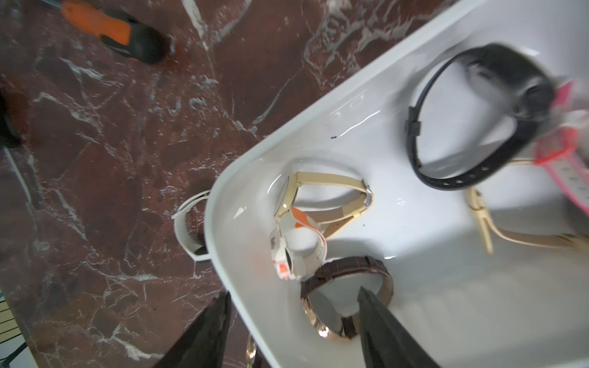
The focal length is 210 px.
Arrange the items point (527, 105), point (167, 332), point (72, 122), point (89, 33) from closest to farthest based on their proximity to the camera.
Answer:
point (527, 105), point (89, 33), point (72, 122), point (167, 332)

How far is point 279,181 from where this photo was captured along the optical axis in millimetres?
175

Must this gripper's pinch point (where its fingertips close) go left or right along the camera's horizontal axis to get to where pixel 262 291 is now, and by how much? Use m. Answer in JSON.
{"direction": "left", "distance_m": 0.023}

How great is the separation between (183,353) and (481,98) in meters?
0.199

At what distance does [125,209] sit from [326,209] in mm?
224

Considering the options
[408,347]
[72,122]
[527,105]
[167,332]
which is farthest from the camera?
[167,332]

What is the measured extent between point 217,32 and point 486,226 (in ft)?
0.802

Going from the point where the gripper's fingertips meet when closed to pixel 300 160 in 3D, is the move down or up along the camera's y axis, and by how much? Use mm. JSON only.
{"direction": "up", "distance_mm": 68}

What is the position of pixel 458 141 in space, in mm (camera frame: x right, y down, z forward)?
(114, -27, 143)

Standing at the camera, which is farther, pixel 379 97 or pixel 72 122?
pixel 72 122

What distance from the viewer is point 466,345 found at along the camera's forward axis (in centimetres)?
11.5

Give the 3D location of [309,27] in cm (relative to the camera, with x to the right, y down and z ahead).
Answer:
(1.2, -11.0, 15.6)

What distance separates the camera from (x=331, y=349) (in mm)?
153

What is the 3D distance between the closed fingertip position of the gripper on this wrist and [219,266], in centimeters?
6.0

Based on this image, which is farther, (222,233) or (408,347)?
(222,233)

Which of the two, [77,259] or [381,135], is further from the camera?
[77,259]

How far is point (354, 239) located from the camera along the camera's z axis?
173 millimetres

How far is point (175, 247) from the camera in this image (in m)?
0.223

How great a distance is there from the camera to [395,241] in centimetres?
16.6

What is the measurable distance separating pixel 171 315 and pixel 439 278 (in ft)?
0.921

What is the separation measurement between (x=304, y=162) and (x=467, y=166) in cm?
11.6

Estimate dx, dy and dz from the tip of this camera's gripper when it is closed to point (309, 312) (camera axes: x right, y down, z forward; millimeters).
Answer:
(12, 41, 61)

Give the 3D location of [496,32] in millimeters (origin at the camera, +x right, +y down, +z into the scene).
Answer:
(125, -88, 127)

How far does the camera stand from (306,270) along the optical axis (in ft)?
0.580

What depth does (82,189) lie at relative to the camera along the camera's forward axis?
0.240 metres

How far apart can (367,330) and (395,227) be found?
0.097 metres

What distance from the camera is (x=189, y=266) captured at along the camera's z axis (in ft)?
0.735
